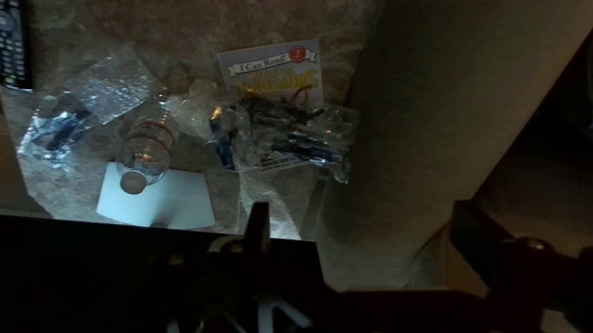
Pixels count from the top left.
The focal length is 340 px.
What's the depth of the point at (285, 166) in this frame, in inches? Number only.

25.7

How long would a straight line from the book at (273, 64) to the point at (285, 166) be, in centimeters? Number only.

19.8

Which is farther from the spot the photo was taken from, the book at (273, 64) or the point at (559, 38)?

book at (273, 64)

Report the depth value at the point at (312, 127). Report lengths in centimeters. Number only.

54.4

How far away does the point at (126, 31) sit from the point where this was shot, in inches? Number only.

19.3

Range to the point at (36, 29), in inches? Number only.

18.8

